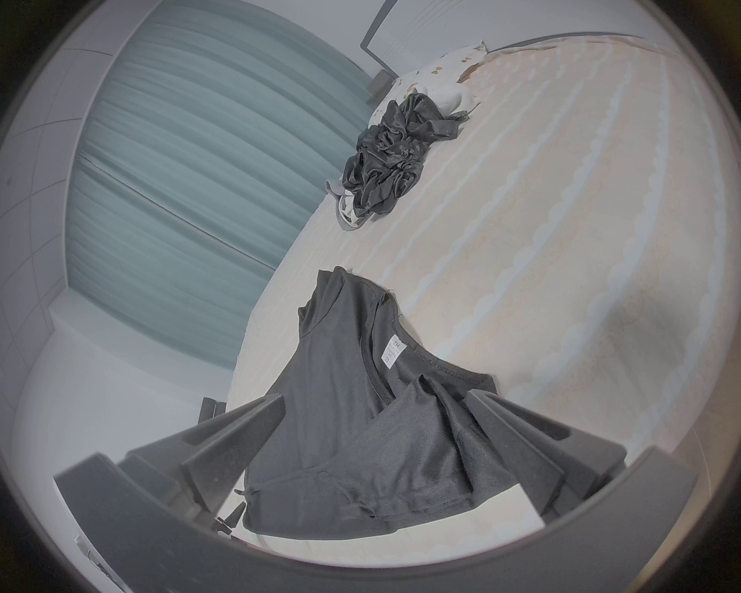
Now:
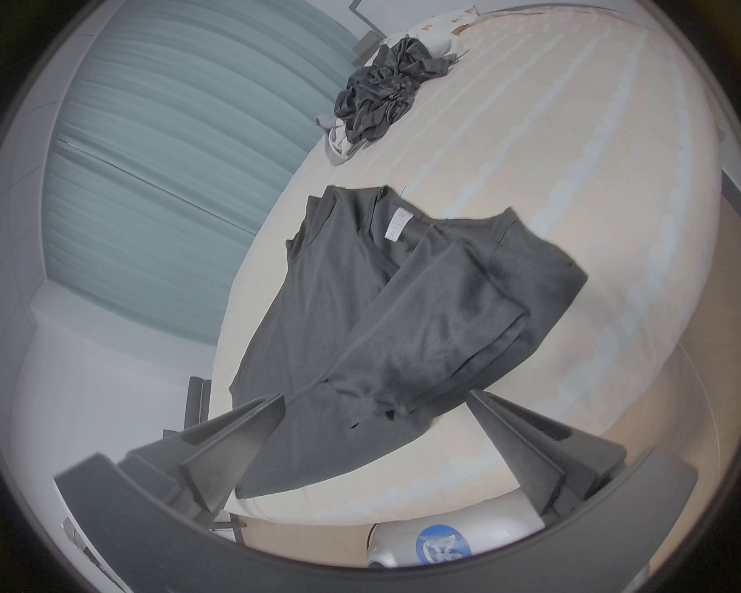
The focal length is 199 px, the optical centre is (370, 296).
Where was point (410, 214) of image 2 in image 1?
[404, 345]
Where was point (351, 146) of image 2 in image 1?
[359, 218]
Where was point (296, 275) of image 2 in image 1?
[306, 350]
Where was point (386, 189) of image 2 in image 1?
[387, 295]
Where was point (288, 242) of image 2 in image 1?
[301, 310]
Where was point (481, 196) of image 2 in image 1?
[472, 344]
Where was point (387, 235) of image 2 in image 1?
[383, 358]
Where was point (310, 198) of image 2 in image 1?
[321, 272]
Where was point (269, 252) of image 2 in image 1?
[284, 303]
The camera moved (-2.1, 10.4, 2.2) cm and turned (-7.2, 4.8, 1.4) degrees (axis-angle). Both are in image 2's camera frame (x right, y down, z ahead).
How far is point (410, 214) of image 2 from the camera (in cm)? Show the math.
Match in image 1: (404, 345)
Lens distortion: small
With the camera's turn undone = (404, 345) rotated by (7.2, -4.8, -1.4) degrees = (387, 318)
Parallax in y = 318 - 214 = 104 px
Pixels from centre = 318 - 296 = 22 px
Depth = (focal length × move down - pixels from centre × move ahead) / parallax = (199 × 10.4 - 22 × 2.2) / 104 = (2069.6 - 48.4) / 104 = 2021.2 / 104 = 19.4 cm
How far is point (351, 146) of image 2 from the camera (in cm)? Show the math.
Match in image 1: (359, 218)
Lens distortion: too large to triangulate
Depth ≈ 39.0 cm
